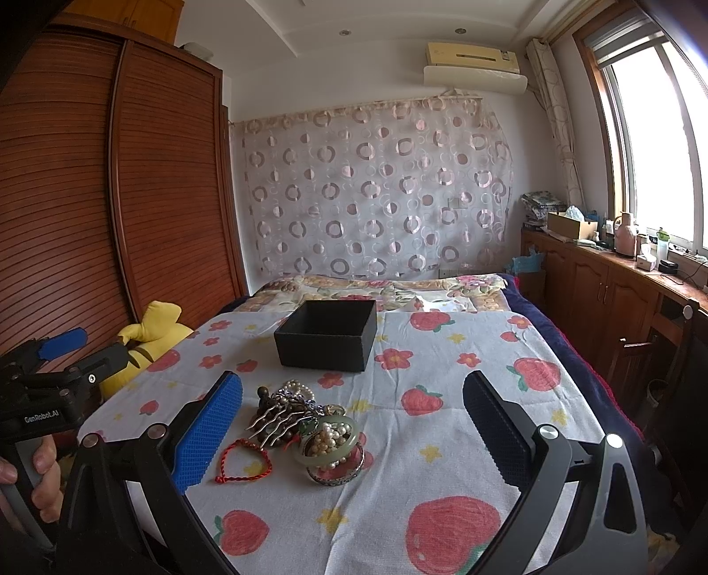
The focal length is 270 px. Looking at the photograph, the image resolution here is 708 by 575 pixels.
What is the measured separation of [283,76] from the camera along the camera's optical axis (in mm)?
1787

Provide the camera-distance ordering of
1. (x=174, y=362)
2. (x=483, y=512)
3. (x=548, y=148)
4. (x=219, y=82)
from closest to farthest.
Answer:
(x=483, y=512)
(x=174, y=362)
(x=219, y=82)
(x=548, y=148)

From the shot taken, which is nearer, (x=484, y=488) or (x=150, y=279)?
(x=484, y=488)

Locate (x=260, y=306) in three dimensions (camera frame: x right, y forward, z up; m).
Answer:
(-0.445, 1.265, -0.040)

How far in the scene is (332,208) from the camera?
2.159m

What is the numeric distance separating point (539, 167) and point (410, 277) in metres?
1.554

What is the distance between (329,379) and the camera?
354mm

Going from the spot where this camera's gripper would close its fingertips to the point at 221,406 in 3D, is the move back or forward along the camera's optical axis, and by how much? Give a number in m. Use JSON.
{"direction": "back", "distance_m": 0.040}

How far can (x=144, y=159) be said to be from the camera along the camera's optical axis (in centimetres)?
72.1

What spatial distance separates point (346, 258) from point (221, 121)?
1.475 m

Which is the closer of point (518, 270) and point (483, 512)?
point (483, 512)

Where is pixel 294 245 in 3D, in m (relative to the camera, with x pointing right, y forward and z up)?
(-0.511, 2.315, 0.464)

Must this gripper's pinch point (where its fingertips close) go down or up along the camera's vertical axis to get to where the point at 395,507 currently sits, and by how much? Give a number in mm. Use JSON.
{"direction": "down", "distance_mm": 135}

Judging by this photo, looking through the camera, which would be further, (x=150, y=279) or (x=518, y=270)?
(x=518, y=270)

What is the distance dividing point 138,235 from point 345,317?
0.876 meters

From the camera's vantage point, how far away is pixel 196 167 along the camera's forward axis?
3.450 feet

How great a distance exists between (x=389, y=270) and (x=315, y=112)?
4.946ft

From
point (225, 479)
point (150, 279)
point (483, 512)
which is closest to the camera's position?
point (483, 512)

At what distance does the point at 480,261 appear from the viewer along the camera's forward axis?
2.090 meters

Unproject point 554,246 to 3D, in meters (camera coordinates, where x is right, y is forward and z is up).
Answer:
(1.371, 1.465, 0.354)

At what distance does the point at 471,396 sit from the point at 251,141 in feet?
8.490

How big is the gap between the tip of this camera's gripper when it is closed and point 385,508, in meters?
0.145

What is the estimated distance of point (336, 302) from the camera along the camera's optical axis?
0.467 meters

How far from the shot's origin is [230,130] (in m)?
1.996

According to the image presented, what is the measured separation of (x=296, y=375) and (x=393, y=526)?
24.9 cm

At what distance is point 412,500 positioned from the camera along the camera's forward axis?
178 millimetres

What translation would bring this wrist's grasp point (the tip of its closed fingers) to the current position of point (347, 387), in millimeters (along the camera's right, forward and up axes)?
(-9, 207, -77)
